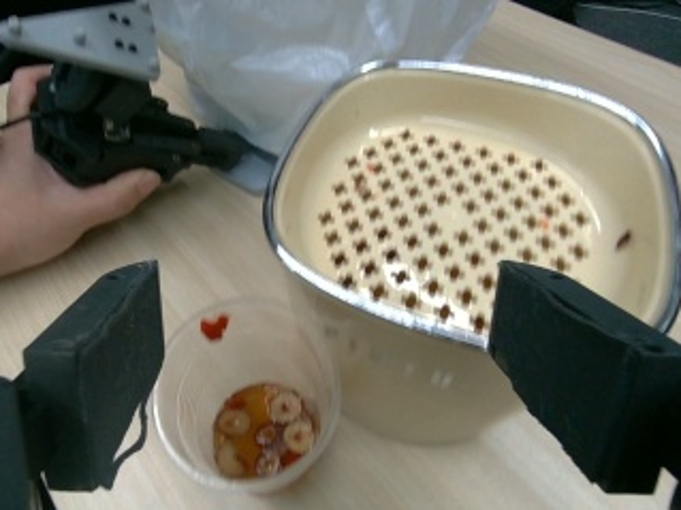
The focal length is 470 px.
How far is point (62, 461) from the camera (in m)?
0.068
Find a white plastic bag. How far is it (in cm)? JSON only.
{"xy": [261, 52], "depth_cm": 25.7}
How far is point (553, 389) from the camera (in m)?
0.079
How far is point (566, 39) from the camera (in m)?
0.463
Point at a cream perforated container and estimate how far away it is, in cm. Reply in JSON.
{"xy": [457, 167], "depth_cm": 21.6}
